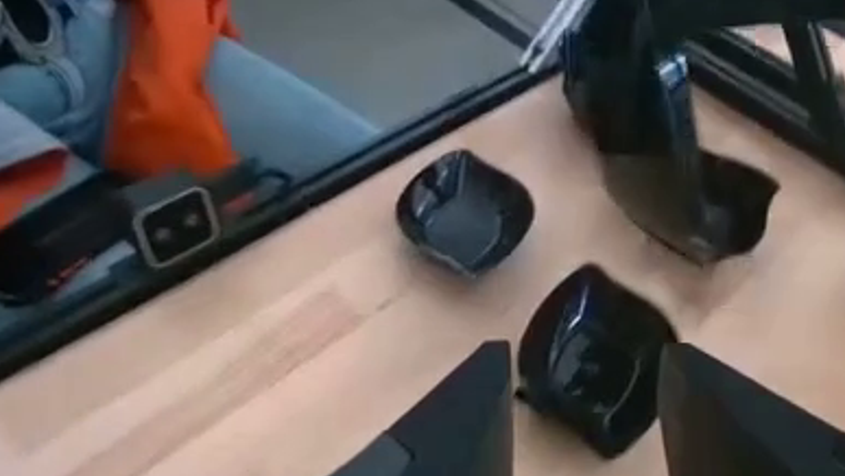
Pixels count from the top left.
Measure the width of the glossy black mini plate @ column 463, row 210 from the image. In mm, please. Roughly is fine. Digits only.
83

